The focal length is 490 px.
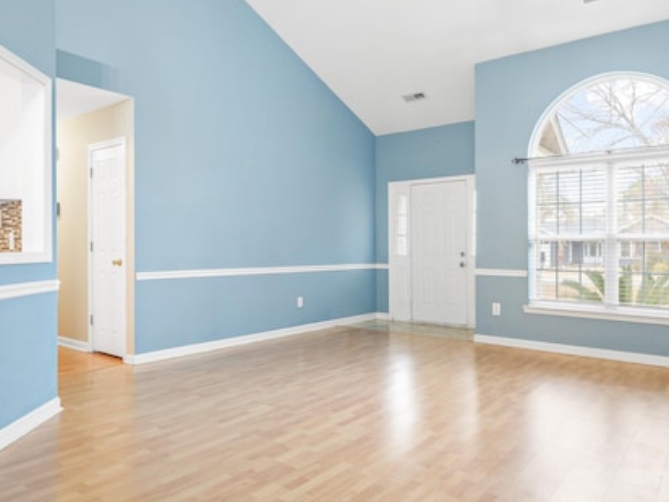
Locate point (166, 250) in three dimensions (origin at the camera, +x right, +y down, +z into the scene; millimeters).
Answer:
(-1578, -8, 4930)

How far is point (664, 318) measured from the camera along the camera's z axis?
4.02m

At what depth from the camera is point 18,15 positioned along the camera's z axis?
3.07 metres

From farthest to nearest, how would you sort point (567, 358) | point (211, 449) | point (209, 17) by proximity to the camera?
point (209, 17)
point (567, 358)
point (211, 449)

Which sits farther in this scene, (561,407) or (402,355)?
(402,355)

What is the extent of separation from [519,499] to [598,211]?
345 cm

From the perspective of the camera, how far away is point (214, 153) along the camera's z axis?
209 inches

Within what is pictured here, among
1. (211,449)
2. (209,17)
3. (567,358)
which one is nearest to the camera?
(211,449)

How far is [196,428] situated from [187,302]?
2.20 meters

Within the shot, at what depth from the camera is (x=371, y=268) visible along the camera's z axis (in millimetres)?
7358

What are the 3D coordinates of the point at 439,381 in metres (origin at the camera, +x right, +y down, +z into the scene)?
(0.86, 1.06, 3.86)

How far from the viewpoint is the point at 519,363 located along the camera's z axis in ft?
14.2

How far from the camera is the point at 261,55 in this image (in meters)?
5.73

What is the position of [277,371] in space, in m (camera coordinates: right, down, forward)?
(-0.47, 1.05, 4.32)

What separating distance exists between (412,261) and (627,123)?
3458 mm

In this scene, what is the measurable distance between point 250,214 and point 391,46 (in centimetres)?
251

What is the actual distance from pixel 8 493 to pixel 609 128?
510cm

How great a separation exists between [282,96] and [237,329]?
2.79m

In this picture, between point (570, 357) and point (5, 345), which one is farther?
point (570, 357)

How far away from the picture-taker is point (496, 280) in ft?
16.9

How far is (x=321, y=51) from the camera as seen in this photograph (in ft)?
19.7

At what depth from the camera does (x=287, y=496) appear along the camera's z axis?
2.15m

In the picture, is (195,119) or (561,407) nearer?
(561,407)
